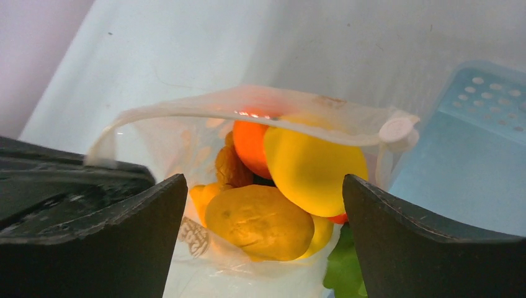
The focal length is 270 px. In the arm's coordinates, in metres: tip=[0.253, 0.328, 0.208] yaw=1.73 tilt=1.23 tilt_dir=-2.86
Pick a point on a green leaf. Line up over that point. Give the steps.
Green leaf: pixel (344, 280)
Where the gripper would land: (279, 190)
Gap right in the picture ≈ 0.035 m
Gap up in the picture ≈ -0.059 m
Picture right, in the arm's axes = (cos(yaw), sin(yaw)) = (cos(1.73), sin(1.73)) = (-0.159, 0.987)
Picture up, in the arm's axes = (-sin(yaw), cos(yaw)) = (-0.987, -0.159)
Move = gap right × picture right + gap up × picture up = 0.035 × (-0.159, 0.987) + (-0.059) × (-0.987, -0.159) = (0.053, 0.044) m
Target = tip + move = (0.253, 0.328) + (0.053, 0.044) = (0.306, 0.372) m
Distance to move = √(0.053² + 0.044²) = 0.069 m
Lined up already (within 0.02 m)? 0.069 ≥ 0.02, so no
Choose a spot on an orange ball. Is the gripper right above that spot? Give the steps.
Orange ball: pixel (249, 130)
Where the gripper would land: (279, 190)
Gap right in the picture ≈ -0.032 m
Gap up in the picture ≈ 0.058 m
Picture right, in the arm's axes = (cos(yaw), sin(yaw)) = (cos(1.73), sin(1.73)) = (-0.159, 0.987)
Picture up, in the arm's axes = (-sin(yaw), cos(yaw)) = (-0.987, -0.159)
Move = gap right × picture right + gap up × picture up = -0.032 × (-0.159, 0.987) + 0.058 × (-0.987, -0.159) = (-0.052, -0.041) m
Target = tip + move = (0.253, 0.328) + (-0.052, -0.041) = (0.201, 0.287) m
Distance to move = √((-0.052)² + (-0.041)²) = 0.066 m
Lined up (within 0.02 m)? 0.066 ≥ 0.02, so no
